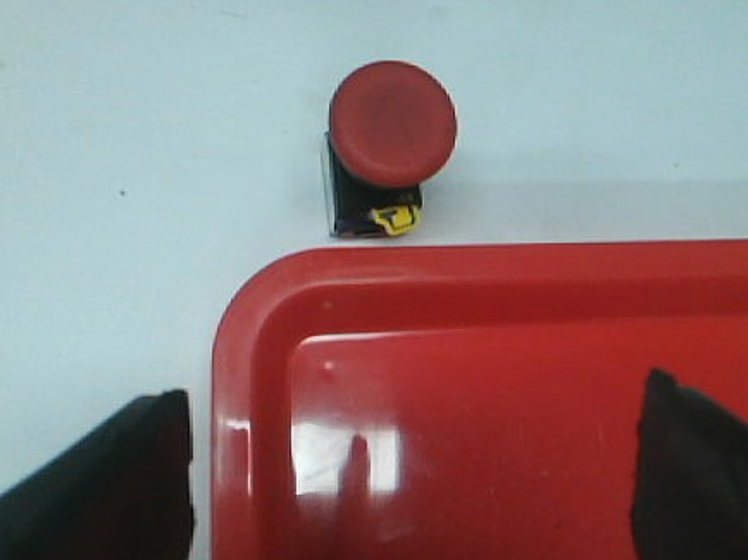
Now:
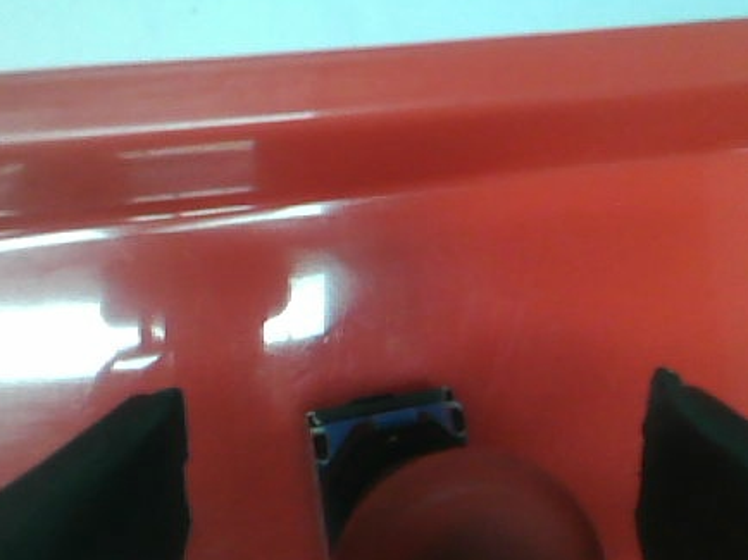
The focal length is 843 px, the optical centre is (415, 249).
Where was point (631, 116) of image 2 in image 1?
[719, 289]
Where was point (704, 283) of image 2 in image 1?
out of view
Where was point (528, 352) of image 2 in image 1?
hidden
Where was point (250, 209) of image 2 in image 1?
[494, 329]
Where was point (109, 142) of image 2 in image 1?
[445, 285]
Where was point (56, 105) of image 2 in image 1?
[423, 265]
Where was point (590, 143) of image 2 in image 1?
[693, 304]
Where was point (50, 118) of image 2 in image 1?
[420, 271]
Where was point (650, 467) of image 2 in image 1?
on the gripper
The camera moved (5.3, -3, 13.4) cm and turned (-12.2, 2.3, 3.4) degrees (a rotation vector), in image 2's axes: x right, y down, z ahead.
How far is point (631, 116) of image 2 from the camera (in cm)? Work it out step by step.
In image 1: (719, 289)
Lens distortion: small
Without the rotation = (719, 289) rotated by (12.2, -2.3, -3.4) degrees = (682, 92)
Disparity in x = 682 - 631 = 51 px
Pixels from centre = 682 - 415 = 267 px
Depth = (focal length · move right - pixels from centre · move ahead) / disparity = (843 · 5.3 - 267 · 13.4) / 51 = (4467.9 - 3577.8) / 51 = 890.1 / 51 = 17.5 cm
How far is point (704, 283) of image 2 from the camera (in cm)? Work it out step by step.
In image 1: out of view, so can't triangulate
Depth ≈ 21.1 cm
